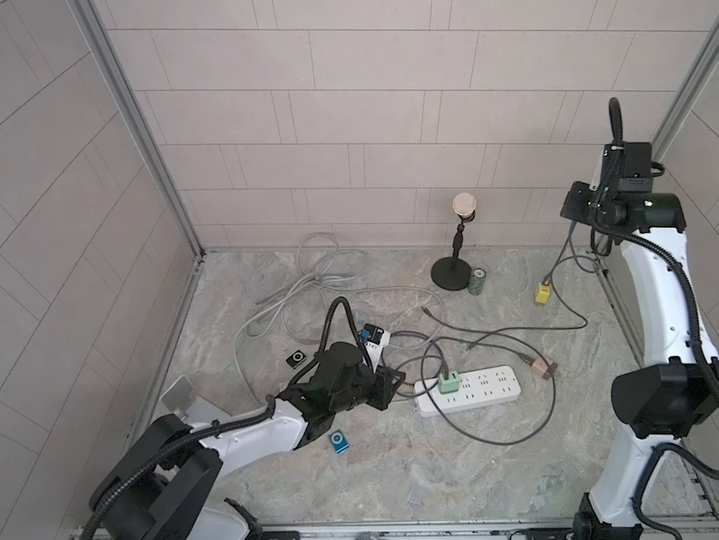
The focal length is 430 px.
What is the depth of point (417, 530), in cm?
76.7
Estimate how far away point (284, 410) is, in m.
0.604
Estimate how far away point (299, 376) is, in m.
0.693
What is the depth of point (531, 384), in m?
0.949
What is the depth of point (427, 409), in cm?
88.6
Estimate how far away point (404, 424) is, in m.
0.892
